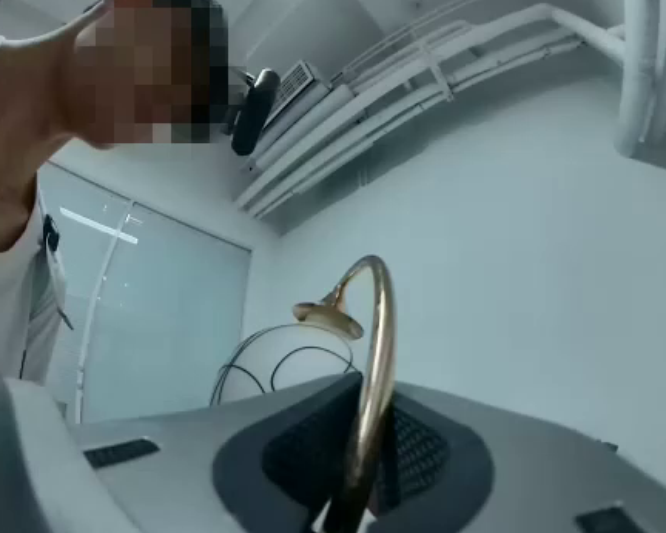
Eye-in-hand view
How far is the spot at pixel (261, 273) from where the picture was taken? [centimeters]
226.1cm.
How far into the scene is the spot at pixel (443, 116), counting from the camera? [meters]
Estimated at 1.479m.
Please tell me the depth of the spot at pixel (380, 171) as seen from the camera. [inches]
Its depth is about 69.9in.
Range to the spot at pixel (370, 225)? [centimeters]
Maybe 165.1cm.
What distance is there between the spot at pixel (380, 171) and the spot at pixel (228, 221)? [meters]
Around 1.480m, point to point.
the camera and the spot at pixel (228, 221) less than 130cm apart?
no
